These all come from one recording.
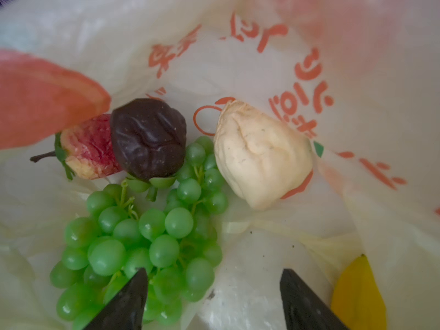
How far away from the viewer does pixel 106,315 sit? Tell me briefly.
I'd say 0.061 metres.
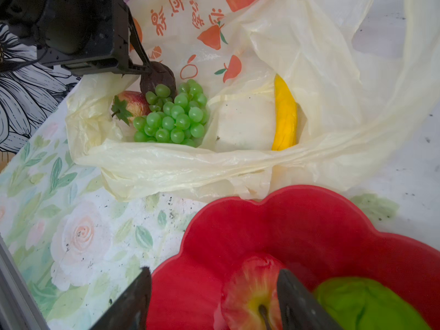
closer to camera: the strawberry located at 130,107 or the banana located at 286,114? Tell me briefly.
The banana is closer.
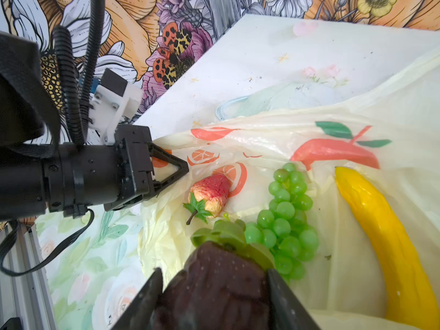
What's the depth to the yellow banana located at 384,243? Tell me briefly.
Its depth is about 0.183 metres.
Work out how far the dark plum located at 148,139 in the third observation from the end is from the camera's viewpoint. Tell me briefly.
The depth is 0.131 metres.
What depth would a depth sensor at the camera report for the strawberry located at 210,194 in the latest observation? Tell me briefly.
0.234 metres from the camera.
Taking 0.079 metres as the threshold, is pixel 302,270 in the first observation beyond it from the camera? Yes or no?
yes
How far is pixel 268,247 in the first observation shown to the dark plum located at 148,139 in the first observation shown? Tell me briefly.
0.127 metres
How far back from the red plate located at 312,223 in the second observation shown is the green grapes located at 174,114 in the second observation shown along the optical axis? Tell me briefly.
That's about 0.073 metres.
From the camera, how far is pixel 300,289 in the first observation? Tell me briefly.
0.075 metres or so.
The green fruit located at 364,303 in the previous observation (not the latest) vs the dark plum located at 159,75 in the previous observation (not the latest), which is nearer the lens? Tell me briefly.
The green fruit sits closer.
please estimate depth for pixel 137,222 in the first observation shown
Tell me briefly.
I'd say 0.129 metres.
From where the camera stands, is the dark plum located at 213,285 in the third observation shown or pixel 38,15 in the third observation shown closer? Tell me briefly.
Looks like the dark plum located at 213,285 in the third observation shown.
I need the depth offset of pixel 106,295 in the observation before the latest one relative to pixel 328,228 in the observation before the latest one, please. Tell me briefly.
Around 0.055 metres deeper.
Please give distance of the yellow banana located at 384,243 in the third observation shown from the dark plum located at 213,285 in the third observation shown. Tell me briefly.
Best guess: 0.200 metres.
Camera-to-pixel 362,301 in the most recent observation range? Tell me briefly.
Close to 0.181 metres.
